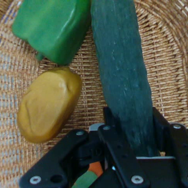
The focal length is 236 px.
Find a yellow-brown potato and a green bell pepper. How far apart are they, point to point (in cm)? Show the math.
Yellow-brown potato: at (48, 104), depth ≈ 23.3 cm
Green bell pepper: at (51, 27), depth ≈ 22.2 cm
Offset across the image ≈ 7.2 cm
Depth offset = 23.3 - 22.2 = 1.1 cm
Straight-line distance = sqrt(offset across the image^2 + depth offset^2) = sqrt(7.2^2 + 1.1^2) = 7.3 cm
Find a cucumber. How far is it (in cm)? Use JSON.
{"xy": [123, 74], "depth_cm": 16.5}
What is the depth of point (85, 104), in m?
0.274
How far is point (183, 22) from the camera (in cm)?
23.8
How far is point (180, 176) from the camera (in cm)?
9.6
